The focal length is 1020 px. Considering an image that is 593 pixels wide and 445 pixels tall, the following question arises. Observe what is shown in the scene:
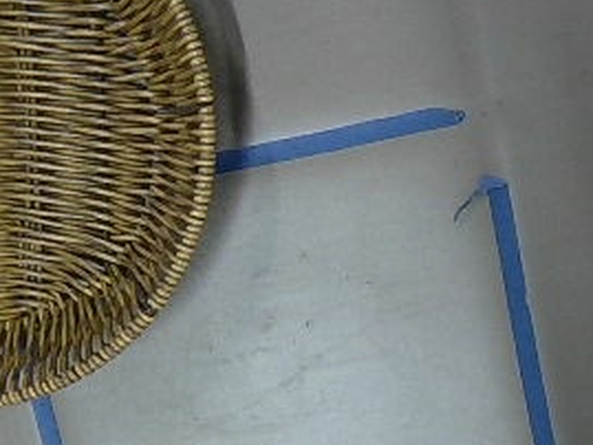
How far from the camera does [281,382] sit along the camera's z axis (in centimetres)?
49.5

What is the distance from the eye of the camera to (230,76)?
1.600 ft

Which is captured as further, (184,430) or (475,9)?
(184,430)

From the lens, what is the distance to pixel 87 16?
49.1 centimetres

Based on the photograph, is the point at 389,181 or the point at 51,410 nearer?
the point at 389,181

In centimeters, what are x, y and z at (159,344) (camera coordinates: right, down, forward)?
(-6.6, 6.0, 50.4)

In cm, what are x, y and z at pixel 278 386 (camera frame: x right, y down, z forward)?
(-0.9, 8.0, 49.5)

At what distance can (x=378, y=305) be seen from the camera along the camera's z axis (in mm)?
484

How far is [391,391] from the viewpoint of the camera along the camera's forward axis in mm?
486

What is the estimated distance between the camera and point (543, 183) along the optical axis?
1.533 ft

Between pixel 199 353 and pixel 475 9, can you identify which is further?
pixel 199 353

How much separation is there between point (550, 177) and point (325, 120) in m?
0.108

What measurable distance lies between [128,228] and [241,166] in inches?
2.38

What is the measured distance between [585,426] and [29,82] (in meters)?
0.306

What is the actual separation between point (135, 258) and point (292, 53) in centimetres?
11.9

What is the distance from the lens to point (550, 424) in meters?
0.474

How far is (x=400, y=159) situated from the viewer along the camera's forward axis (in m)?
0.478

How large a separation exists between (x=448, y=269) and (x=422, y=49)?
10.2cm

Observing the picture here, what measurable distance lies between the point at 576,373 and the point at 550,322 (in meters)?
0.028

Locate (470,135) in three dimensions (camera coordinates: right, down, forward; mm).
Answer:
(80, -40, 471)

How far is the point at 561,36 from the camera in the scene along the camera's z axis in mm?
462
